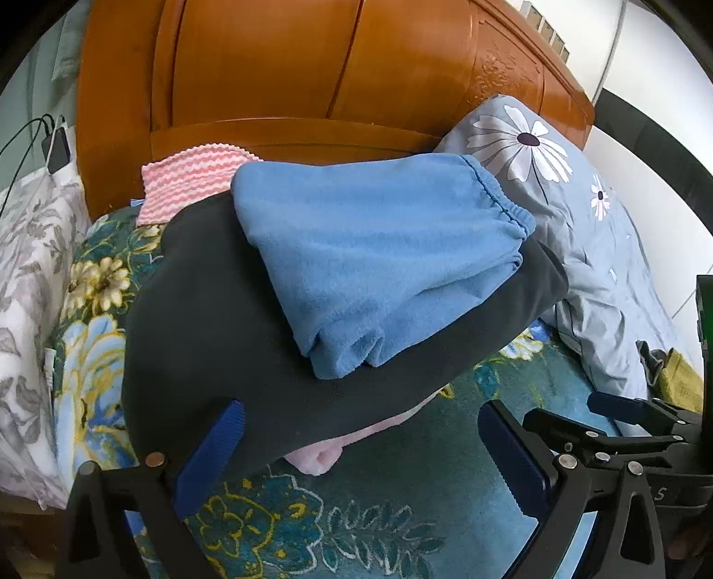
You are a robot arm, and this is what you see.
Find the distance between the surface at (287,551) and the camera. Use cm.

11.0 cm

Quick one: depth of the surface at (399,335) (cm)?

13.6 cm

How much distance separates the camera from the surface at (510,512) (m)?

0.151 m

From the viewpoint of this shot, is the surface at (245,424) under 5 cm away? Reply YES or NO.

NO

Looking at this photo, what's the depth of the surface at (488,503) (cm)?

15.7 cm

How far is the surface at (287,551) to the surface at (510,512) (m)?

0.174 m

